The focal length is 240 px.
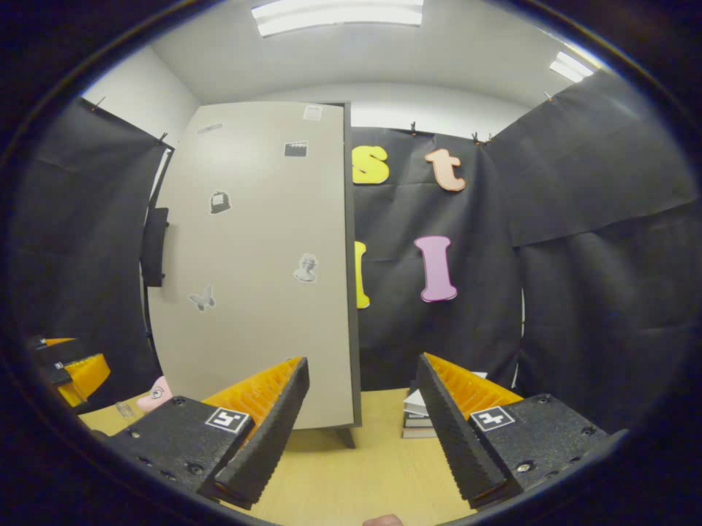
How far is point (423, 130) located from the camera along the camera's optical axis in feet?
3.284

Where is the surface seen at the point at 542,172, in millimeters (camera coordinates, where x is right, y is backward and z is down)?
(781, -648, -432)

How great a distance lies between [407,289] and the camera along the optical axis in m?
0.853

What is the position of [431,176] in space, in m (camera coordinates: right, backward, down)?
(0.353, -0.932, -0.440)

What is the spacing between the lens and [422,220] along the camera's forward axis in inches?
35.45

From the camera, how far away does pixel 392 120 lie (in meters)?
1.024

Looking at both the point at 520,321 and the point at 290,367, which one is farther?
the point at 520,321

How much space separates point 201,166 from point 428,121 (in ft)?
3.967

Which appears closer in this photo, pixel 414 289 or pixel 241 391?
pixel 241 391

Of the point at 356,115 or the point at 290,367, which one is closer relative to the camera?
the point at 290,367

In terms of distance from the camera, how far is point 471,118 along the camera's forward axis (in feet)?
3.419

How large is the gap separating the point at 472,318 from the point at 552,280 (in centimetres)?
38.9

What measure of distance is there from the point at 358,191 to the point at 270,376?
901 mm

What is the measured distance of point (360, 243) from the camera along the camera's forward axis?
890 mm

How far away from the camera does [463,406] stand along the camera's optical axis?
7.6 cm

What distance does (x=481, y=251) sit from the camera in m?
0.863

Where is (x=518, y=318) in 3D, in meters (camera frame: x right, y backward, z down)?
(0.737, -0.812, 0.277)

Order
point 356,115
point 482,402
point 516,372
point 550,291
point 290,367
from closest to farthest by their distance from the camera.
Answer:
1. point 482,402
2. point 290,367
3. point 550,291
4. point 516,372
5. point 356,115

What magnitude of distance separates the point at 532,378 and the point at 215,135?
1420 mm

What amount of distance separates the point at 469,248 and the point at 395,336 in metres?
0.501

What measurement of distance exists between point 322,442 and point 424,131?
1476mm

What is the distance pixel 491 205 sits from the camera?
2.907 feet

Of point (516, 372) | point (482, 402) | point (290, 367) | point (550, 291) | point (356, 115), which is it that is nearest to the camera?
point (482, 402)
